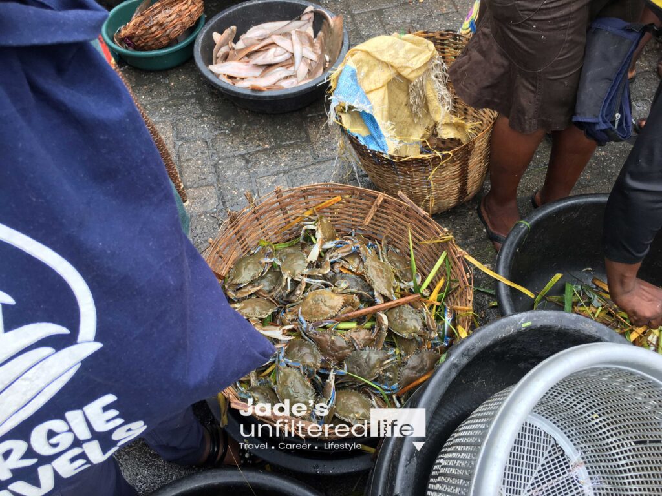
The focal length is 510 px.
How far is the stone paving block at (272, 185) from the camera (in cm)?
297.3
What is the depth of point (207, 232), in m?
2.797
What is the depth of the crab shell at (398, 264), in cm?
219.7
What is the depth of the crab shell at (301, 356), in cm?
189.5
